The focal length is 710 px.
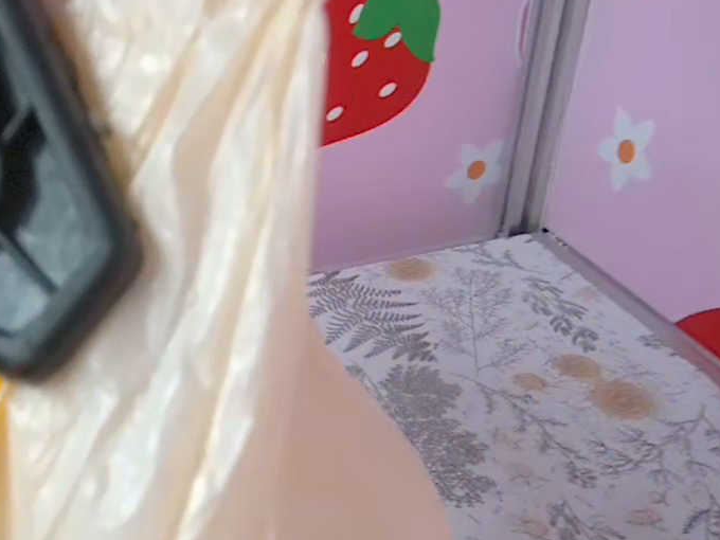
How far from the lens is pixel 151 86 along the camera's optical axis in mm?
62

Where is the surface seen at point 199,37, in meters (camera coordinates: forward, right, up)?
(0.063, -0.014, 0.018)

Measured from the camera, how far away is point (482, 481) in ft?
1.67

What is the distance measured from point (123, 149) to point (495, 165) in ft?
2.60

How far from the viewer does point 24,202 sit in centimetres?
5.8

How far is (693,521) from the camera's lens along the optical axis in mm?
498

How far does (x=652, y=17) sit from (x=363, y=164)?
9.28 inches

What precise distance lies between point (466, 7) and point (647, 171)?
201 millimetres

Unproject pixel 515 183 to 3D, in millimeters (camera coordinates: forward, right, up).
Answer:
(835, 137, 74)

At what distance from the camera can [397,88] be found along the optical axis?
75.8cm

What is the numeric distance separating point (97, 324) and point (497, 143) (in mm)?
789

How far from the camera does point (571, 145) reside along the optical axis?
79.5 centimetres

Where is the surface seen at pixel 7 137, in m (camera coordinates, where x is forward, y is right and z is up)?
(0.058, -0.030, 0.012)

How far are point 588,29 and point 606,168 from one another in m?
0.11

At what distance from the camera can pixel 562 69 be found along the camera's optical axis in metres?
0.78

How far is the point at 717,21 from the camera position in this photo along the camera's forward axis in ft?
2.14

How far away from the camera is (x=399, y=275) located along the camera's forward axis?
2.405ft

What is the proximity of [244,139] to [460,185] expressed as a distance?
778mm
